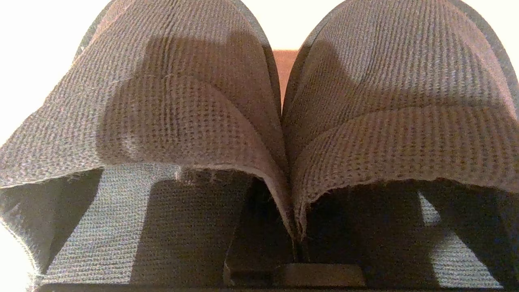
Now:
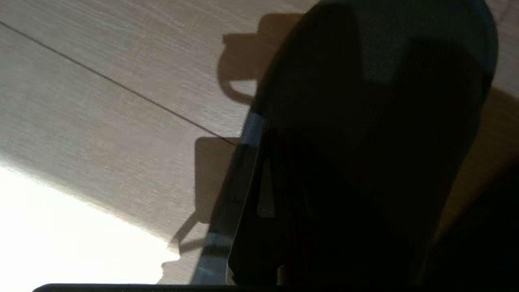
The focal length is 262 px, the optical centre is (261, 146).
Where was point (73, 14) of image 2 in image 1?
out of view
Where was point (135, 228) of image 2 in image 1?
out of view
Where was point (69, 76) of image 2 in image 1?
out of view
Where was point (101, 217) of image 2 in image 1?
out of view
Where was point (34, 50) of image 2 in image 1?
out of view
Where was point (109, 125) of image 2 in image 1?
out of view
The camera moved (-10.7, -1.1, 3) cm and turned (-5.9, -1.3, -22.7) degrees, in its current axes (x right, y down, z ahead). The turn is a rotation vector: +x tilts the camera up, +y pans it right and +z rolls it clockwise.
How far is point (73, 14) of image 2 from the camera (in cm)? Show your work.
Same point in image 1: out of view, so can't triangulate
Estimated depth ≈ 13.3 cm
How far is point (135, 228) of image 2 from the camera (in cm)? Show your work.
Same point in image 1: out of view, so can't triangulate
Estimated depth ≈ 15.1 cm
